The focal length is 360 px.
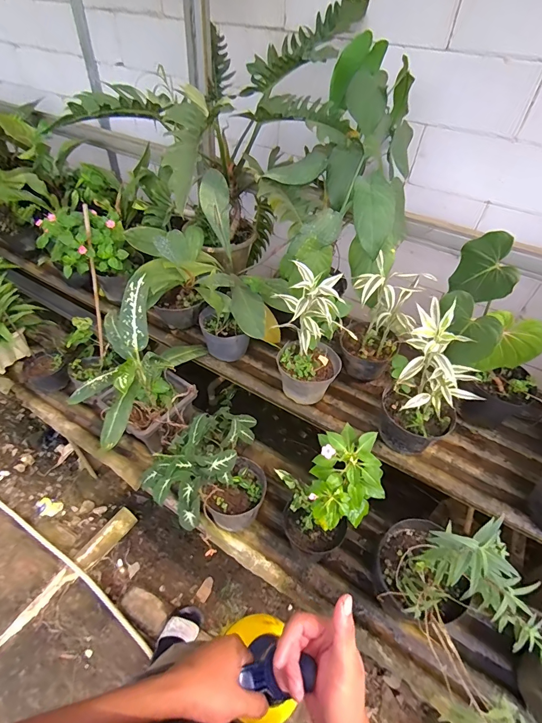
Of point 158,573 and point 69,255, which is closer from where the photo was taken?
point 69,255

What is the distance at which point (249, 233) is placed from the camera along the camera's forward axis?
141.6 centimetres

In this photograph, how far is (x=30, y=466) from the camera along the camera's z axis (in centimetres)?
172.5

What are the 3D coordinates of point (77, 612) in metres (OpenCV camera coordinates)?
(-0.698, 0.907, 1.316)

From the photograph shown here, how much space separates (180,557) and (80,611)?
0.374 m

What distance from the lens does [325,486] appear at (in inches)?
33.61

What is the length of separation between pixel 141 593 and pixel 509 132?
6.800 feet

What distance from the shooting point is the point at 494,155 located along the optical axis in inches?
49.73

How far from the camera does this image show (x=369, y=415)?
3.562ft

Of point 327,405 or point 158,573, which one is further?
point 158,573

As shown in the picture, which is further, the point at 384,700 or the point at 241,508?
the point at 384,700

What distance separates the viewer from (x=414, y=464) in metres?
0.951

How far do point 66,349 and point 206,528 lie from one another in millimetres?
996

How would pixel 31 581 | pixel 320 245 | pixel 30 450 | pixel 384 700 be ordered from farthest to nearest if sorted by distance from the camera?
pixel 30 450 > pixel 31 581 > pixel 384 700 > pixel 320 245

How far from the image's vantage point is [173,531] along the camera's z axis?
159.7 centimetres

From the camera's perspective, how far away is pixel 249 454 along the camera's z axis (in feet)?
4.256

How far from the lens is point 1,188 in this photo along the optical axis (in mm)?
1457

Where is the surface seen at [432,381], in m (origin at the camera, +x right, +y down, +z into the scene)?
(0.379, 0.047, 0.858)

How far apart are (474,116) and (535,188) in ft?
1.066

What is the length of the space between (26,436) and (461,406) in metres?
1.969

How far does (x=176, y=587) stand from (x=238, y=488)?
0.634 m

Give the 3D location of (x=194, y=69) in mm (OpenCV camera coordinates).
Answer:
(-254, -971, 1215)

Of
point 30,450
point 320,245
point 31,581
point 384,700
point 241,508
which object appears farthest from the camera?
point 30,450
